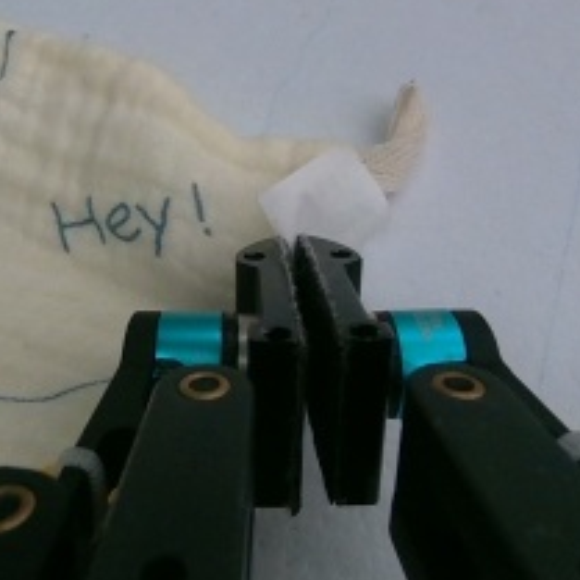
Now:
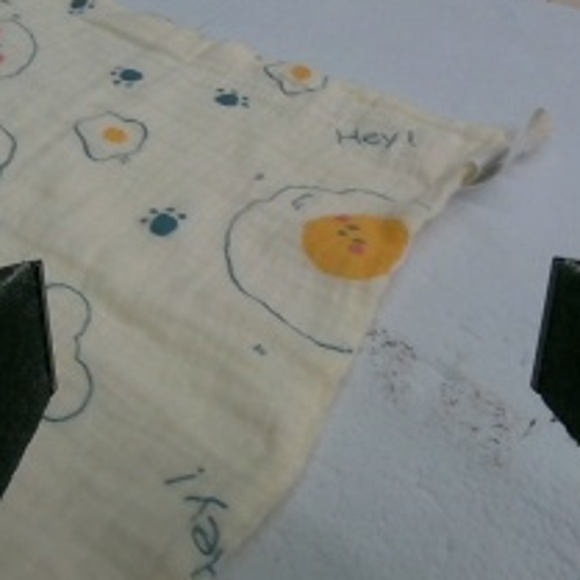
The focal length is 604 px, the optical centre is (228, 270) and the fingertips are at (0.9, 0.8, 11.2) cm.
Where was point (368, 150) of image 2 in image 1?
[122, 259]
